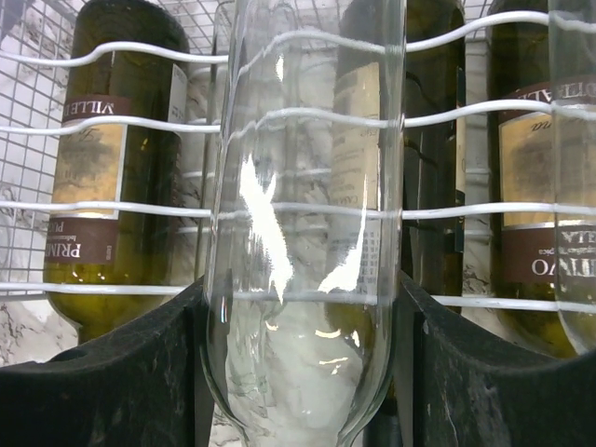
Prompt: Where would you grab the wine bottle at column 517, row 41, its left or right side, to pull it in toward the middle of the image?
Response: left

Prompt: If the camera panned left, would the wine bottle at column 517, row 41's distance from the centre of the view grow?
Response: yes

